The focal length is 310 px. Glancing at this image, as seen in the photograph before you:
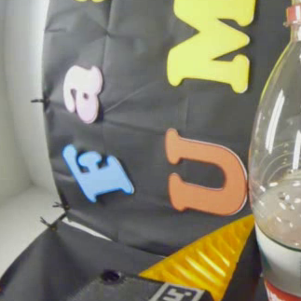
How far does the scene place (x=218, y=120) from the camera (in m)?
0.91

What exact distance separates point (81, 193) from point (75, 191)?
0.166 feet

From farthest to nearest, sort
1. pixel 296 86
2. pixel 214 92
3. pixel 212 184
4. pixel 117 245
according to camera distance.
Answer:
pixel 117 245 > pixel 212 184 > pixel 214 92 > pixel 296 86

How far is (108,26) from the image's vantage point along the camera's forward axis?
1109 mm

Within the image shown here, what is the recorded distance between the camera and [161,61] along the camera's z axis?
991mm

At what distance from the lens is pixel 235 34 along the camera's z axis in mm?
796

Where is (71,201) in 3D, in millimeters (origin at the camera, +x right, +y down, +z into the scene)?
(-445, 299, 1548)

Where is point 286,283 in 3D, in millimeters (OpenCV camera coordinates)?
(48, 67, 111)

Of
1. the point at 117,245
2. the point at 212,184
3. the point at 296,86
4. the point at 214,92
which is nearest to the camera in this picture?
the point at 296,86

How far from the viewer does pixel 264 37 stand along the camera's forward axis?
744 millimetres

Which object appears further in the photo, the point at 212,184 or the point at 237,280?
the point at 212,184

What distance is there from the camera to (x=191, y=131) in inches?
38.93

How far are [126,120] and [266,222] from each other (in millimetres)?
1076

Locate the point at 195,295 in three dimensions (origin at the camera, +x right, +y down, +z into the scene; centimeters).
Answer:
(0.7, 5.0, 8.4)

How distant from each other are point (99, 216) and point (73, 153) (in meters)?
0.34

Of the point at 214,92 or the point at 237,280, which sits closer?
the point at 237,280

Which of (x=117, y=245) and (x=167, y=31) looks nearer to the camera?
(x=167, y=31)

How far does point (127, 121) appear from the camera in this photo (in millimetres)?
1162

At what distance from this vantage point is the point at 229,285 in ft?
0.32

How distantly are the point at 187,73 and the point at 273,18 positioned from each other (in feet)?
1.10

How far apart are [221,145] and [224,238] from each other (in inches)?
32.75

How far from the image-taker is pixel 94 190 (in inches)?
55.98
